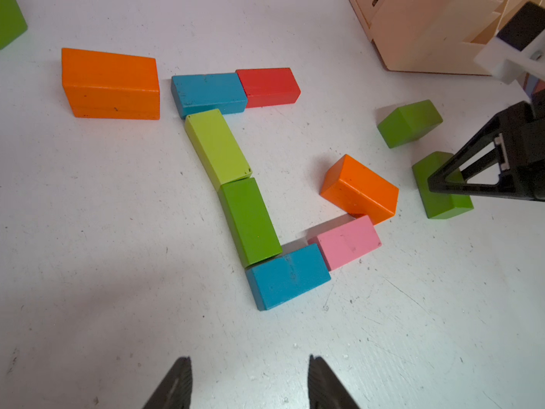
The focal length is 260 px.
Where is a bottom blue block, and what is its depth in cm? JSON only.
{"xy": [291, 274], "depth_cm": 18.8}
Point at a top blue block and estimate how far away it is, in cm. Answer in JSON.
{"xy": [201, 93], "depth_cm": 21.3}
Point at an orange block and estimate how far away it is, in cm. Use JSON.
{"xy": [109, 83], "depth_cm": 17.3}
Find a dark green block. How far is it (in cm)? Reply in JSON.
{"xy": [444, 205], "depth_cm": 26.3}
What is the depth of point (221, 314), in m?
0.18
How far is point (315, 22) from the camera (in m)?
0.32
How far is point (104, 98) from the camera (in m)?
0.18
